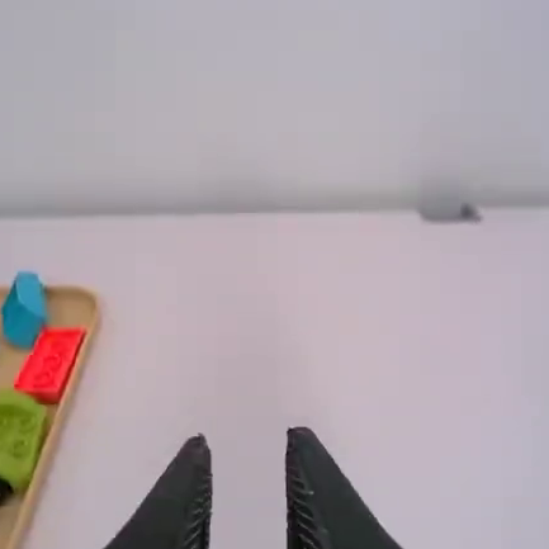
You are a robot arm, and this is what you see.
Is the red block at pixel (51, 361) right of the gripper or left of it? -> Left
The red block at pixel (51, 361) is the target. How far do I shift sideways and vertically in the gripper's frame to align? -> 13.8 centimetres left / 13.2 centimetres down
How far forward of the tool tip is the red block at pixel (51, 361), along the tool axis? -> 21.4 centimetres
